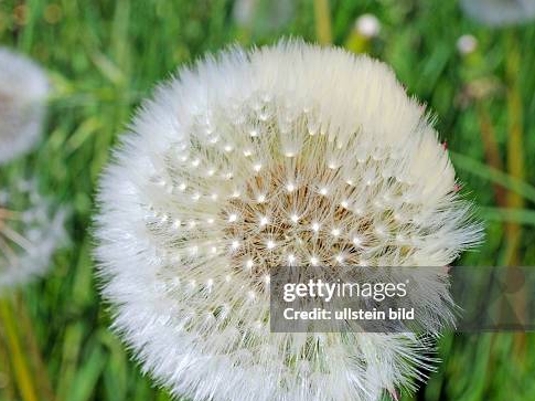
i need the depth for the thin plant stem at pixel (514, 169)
Around 363 millimetres.
